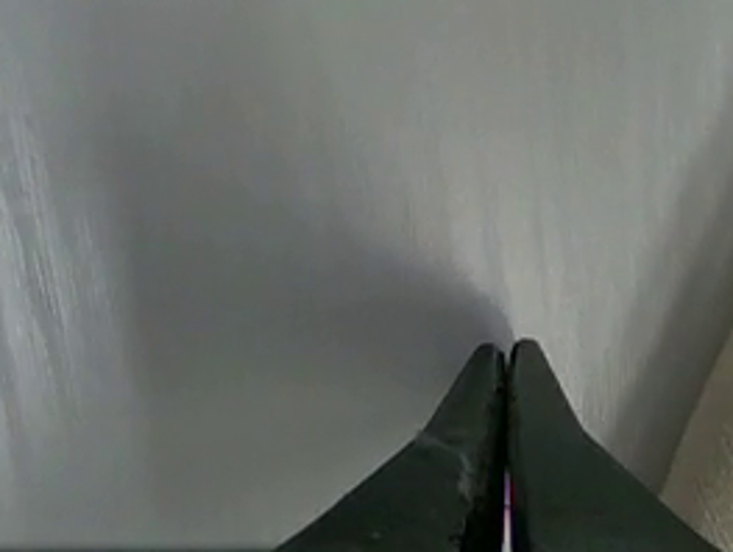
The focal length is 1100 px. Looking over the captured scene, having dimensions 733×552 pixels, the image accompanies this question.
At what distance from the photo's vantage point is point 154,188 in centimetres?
13.7

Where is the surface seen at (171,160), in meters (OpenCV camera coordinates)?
(-0.023, -0.014, 0.136)

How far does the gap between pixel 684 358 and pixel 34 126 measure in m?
0.092

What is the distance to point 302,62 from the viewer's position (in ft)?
0.446

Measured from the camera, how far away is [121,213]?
0.137 metres

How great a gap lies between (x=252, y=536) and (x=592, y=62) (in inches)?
3.05

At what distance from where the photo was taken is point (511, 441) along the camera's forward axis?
11.3cm

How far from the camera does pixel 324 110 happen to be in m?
0.138

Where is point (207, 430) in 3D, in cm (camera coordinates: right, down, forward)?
(-2.0, 2.0, 14.5)

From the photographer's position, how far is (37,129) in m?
0.133

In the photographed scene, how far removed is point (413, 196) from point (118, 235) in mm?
37

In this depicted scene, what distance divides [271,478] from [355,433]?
12mm

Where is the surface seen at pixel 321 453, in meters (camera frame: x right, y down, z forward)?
(-0.006, 0.023, 0.149)

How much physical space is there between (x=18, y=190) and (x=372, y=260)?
0.142 feet

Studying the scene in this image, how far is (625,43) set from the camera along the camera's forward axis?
0.466 ft

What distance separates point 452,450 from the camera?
0.106m

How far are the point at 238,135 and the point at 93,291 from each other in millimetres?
26

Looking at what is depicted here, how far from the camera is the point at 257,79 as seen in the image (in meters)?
0.135
